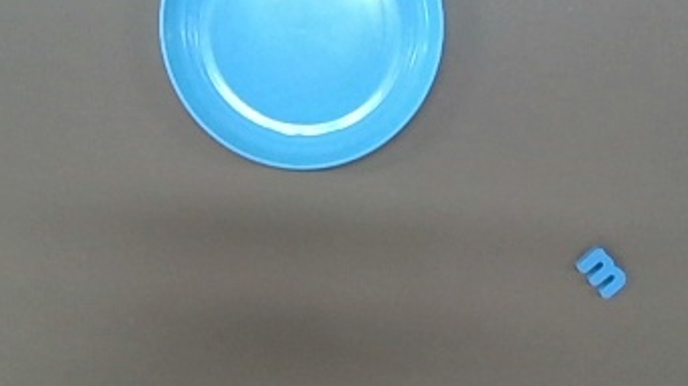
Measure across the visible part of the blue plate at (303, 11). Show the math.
Actual span ~ 19.7 cm
Opposite edges: (160, 25), (442, 25)
Span in the image = 442 - 160 = 282 px
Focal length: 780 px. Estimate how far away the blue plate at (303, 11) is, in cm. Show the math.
Distance from the camera = focal length * actual span / span in the image = 780 * 19.7 / 282 = 54.5 cm
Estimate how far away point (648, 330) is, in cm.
60.1
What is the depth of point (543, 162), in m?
0.580
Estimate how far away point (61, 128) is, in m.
0.577
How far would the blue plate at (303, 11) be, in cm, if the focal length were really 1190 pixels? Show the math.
Distance from the camera = focal length * actual span / span in the image = 1190 * 19.7 / 282 = 83.1 cm
